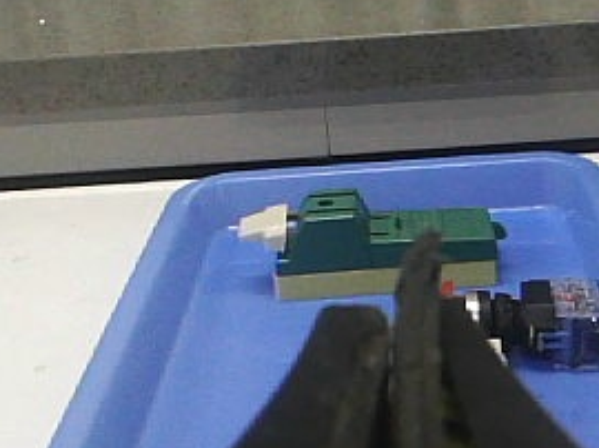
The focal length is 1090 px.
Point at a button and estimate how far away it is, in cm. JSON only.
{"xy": [542, 316], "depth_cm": 49.5}
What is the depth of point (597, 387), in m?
0.485
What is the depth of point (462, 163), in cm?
67.9
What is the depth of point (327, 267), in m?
0.574
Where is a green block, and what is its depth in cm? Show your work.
Location: (387, 249)
Endpoints: (282, 248), (505, 231)
Apparent size = √((505 − 282)² + (248 − 231)²) = 224 px
Real size ≈ 12.2 cm
Depth = focal length × real size / apparent size = 1090 × 12.2 / 224 = 59.4 cm
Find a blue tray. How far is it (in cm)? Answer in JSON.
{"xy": [191, 371], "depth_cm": 52.0}
